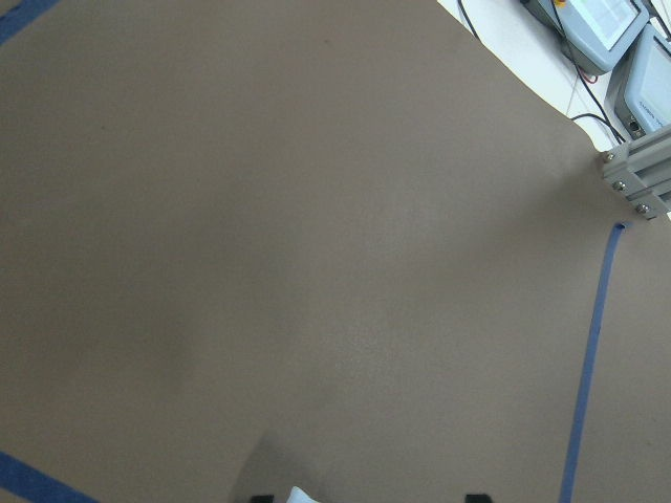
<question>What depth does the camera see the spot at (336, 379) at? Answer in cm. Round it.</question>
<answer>~25 centimeters</answer>
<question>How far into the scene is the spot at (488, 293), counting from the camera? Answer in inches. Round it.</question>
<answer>~13 inches</answer>
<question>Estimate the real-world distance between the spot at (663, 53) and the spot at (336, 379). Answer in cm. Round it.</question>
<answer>~81 centimeters</answer>
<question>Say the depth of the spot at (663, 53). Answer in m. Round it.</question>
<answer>~0.75 meters</answer>
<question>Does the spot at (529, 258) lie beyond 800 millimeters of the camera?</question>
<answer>No</answer>
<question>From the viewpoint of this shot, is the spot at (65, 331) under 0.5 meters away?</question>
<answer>Yes</answer>
